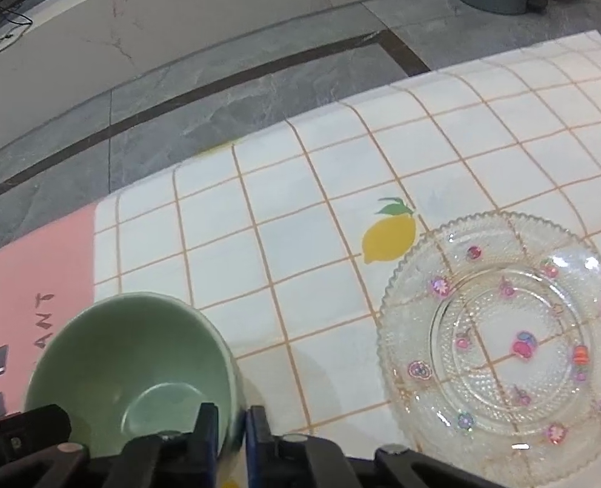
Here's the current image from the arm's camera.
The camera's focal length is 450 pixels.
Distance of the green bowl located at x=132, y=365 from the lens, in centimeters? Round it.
18

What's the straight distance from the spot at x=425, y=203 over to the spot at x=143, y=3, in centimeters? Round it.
114

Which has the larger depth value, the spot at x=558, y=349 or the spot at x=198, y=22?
spot at x=198, y=22

